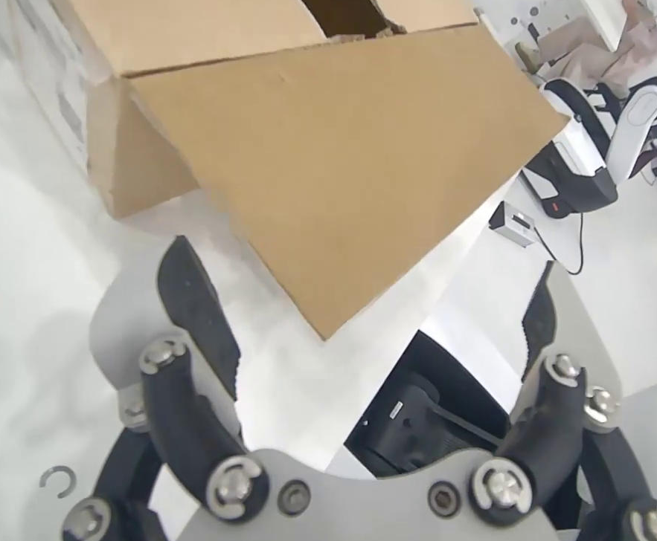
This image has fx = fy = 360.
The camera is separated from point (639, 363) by 88.1 in.
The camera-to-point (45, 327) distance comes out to 9.5 in.
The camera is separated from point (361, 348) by 13.9 in.
